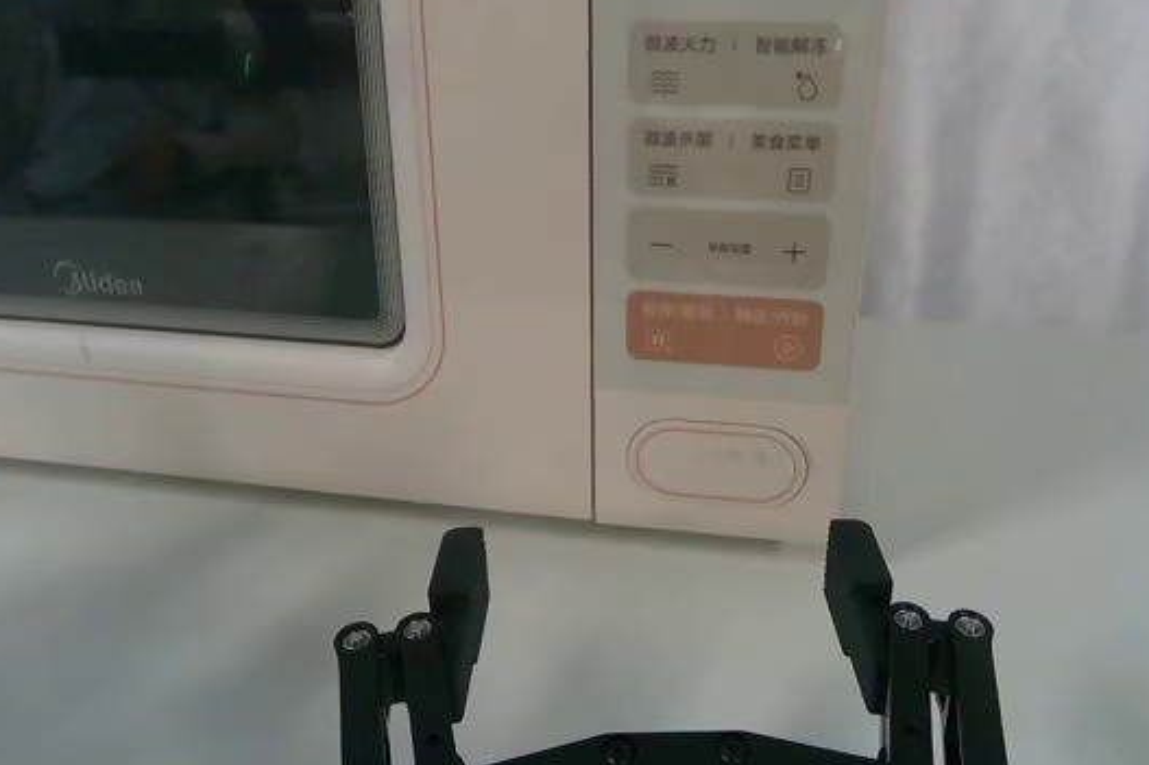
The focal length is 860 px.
Measure longest side of the button. Answer in cm.
Around 5.7cm.
